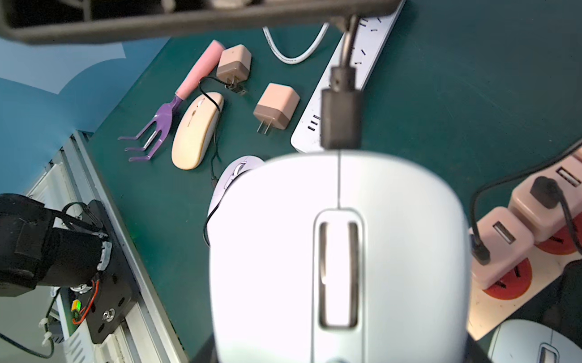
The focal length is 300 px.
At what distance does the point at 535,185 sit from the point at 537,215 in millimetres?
16

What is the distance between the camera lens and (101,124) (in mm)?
630

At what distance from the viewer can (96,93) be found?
638mm

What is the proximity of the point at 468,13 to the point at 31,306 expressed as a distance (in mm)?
702

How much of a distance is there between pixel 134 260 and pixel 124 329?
2.95 inches

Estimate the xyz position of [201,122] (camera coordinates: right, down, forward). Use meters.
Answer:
(-0.119, -0.078, 0.433)

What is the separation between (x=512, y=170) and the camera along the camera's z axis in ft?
0.75

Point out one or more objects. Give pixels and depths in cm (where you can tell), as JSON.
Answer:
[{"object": "black plug", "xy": [340, 118], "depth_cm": 7.6}, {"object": "black cord", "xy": [348, 44]}, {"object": "green worktop", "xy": [484, 66], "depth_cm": 26.9}]

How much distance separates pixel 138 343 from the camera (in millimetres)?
380

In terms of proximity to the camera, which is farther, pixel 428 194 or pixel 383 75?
pixel 383 75

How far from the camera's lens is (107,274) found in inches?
17.29

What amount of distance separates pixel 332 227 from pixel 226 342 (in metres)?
0.04

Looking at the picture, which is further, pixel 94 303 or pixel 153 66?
pixel 153 66

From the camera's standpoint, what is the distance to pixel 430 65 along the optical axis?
11.83 inches

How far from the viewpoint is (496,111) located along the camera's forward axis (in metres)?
0.25

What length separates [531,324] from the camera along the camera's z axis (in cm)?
17.8

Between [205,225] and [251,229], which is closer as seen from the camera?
[251,229]

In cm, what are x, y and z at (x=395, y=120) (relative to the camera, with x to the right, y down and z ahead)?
(11.2, -6.1, 30.2)
